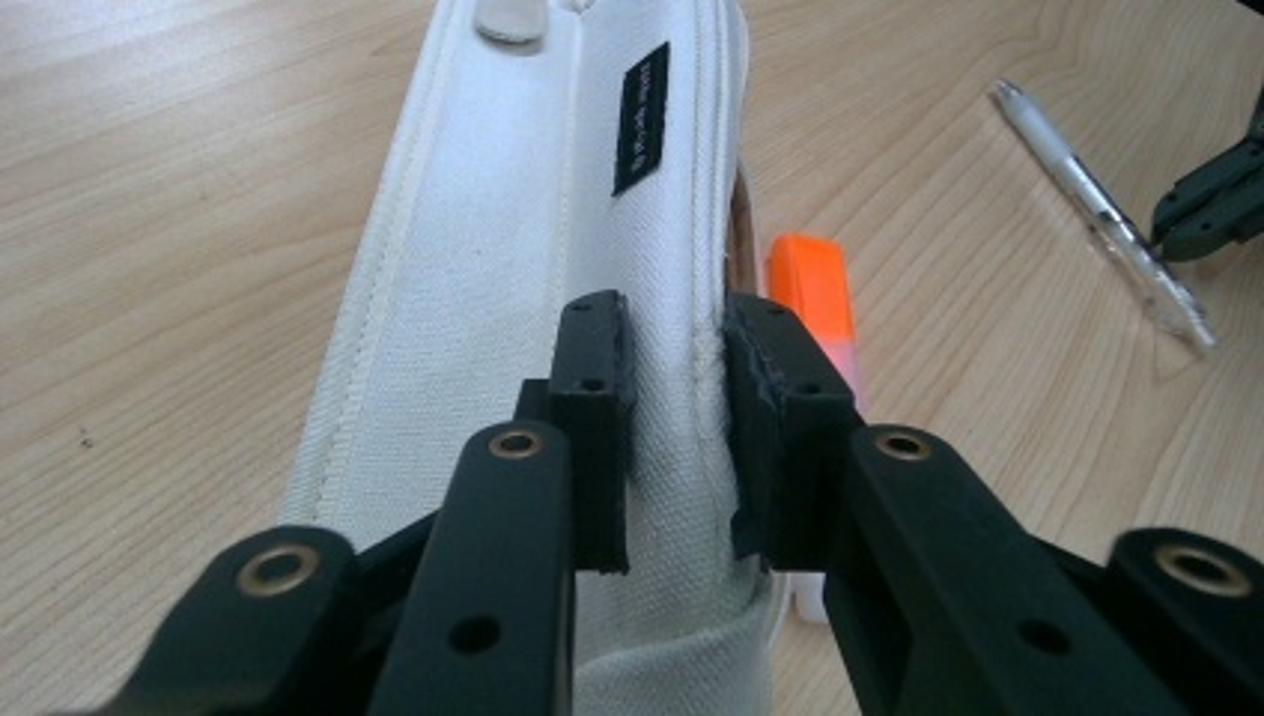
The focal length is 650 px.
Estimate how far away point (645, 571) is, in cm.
9.9
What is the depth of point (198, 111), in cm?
20.8
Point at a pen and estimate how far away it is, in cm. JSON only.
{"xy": [1170, 302], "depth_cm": 25.2}
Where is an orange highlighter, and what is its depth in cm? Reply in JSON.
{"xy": [806, 258], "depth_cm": 21.2}
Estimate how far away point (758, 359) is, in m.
0.09
